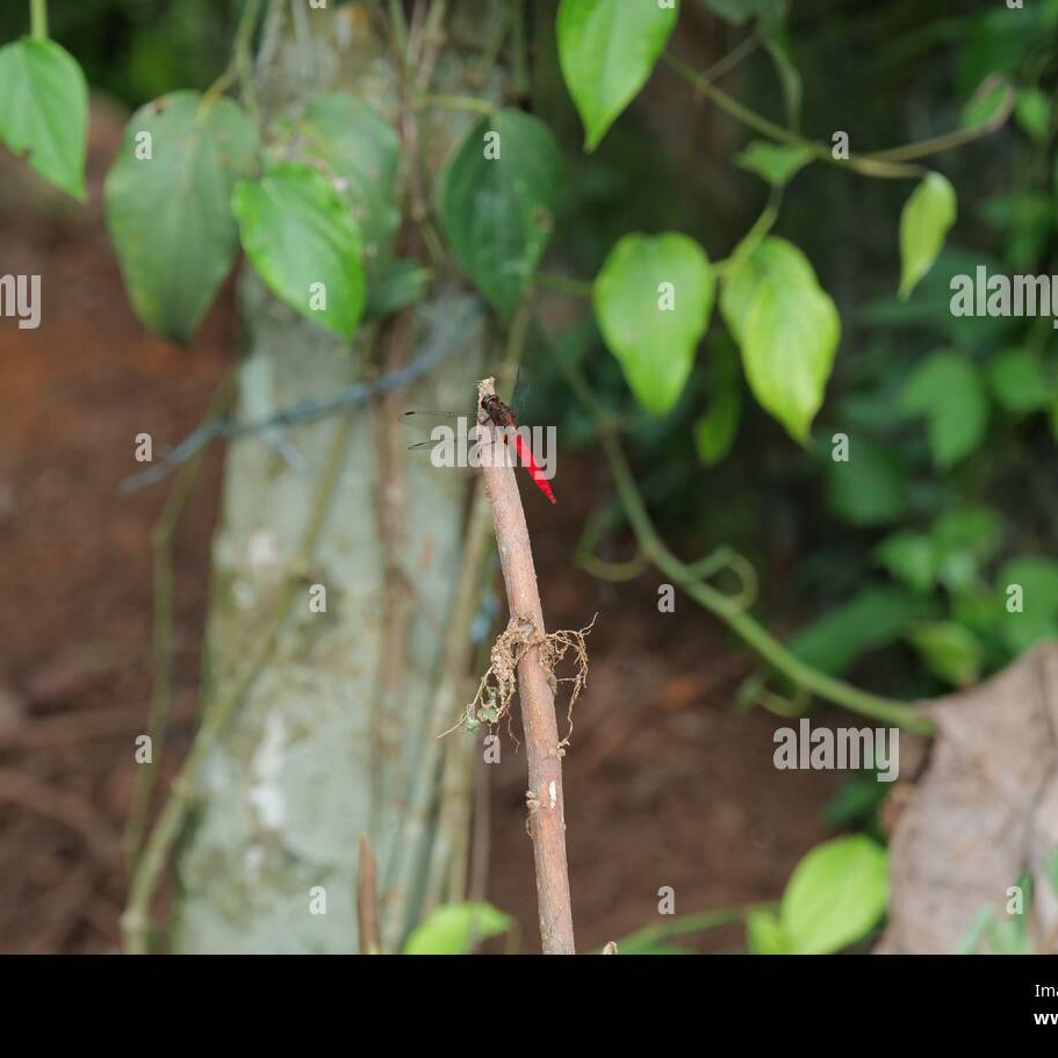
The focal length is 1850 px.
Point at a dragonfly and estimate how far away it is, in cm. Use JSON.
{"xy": [504, 430], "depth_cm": 54.5}
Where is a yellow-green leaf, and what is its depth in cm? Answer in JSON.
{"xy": [925, 228], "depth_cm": 89.8}
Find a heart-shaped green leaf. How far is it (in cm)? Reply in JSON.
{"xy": [178, 204], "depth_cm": 80.0}
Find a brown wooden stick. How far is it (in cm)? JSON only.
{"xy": [533, 696], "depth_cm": 53.5}
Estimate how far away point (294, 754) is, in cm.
93.4
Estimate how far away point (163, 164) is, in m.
0.798
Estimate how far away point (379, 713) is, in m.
0.922
